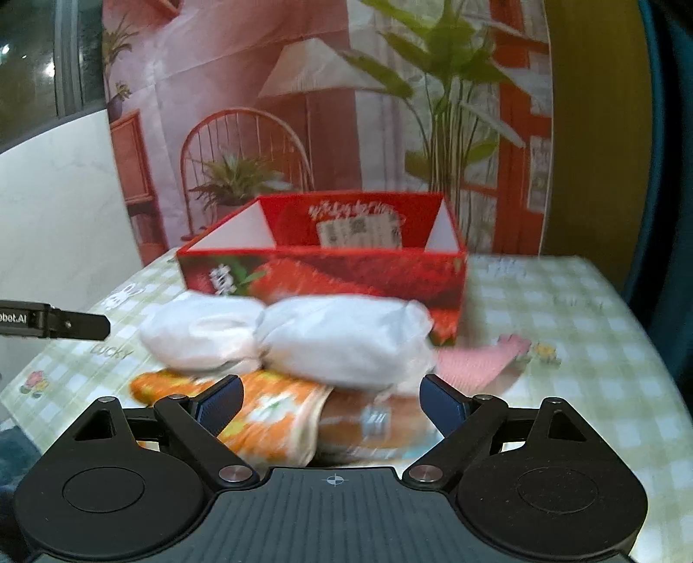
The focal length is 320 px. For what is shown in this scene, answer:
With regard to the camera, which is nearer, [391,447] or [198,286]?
[391,447]

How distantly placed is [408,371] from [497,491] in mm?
171

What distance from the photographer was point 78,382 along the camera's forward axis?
352mm

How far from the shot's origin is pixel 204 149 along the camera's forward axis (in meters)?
0.74

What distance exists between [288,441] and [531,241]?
624mm

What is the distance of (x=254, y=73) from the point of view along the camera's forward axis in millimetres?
589

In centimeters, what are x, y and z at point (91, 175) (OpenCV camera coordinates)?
(-90.6, -47.7, 90.6)

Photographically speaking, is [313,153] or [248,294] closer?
[248,294]

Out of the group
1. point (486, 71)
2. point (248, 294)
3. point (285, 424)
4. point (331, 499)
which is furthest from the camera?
point (486, 71)

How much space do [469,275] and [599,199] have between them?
0.36m

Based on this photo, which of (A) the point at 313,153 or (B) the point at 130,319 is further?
(A) the point at 313,153

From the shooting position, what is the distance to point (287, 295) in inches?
13.05

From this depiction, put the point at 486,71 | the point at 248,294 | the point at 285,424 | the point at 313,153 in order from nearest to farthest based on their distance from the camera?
the point at 285,424 < the point at 248,294 < the point at 486,71 < the point at 313,153

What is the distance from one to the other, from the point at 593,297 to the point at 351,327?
0.44 meters

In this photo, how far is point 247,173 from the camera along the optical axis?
2.437 feet

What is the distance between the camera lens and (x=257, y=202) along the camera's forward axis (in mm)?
522

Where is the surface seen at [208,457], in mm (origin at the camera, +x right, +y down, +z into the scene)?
(-27, 34, 61)

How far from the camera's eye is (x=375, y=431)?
210 mm

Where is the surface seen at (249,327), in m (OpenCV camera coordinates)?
(-0.074, 0.023, 0.288)

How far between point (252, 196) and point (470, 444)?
803 mm

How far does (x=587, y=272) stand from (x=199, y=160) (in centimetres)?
94.7

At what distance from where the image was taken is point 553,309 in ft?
1.27

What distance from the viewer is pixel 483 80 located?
44.8cm
